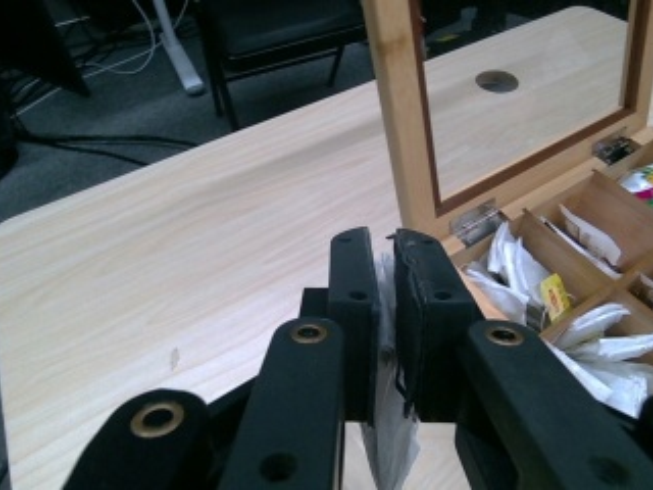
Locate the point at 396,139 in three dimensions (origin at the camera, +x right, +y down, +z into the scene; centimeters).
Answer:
(3.8, -5.7, 24.0)

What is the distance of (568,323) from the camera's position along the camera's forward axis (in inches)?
9.32

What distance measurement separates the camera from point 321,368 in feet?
0.211

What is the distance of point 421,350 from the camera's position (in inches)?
3.14

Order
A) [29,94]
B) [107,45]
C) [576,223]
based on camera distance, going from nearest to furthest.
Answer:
1. [576,223]
2. [29,94]
3. [107,45]

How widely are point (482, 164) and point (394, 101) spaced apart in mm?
86

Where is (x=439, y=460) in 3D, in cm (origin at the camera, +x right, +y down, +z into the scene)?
(6.9, 13.1, 26.5)

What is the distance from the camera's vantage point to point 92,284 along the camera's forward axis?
370 millimetres

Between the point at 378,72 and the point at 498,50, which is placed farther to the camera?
the point at 498,50

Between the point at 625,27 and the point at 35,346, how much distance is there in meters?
0.486

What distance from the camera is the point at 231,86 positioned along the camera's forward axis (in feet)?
5.312

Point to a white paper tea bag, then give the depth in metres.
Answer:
[384,409], 0.093 metres

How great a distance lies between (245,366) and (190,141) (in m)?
1.336

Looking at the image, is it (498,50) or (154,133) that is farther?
(154,133)

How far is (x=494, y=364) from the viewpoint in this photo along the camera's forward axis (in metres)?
0.065

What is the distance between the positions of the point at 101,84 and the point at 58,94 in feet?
0.530

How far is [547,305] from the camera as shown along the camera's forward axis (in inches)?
10.03

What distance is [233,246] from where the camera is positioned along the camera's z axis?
0.385m
